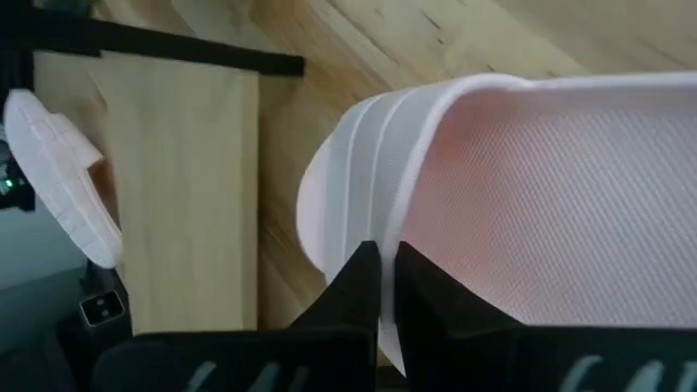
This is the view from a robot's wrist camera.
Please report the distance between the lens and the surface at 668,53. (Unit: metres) It's about 0.119 m away.
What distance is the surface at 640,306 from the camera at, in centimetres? Maybe 12.0 cm.
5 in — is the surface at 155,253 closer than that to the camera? no
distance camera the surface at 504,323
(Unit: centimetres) 6.0 cm, roughly.
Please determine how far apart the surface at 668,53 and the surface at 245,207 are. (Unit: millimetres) My estimate is 204 mm.
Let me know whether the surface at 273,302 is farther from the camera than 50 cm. no
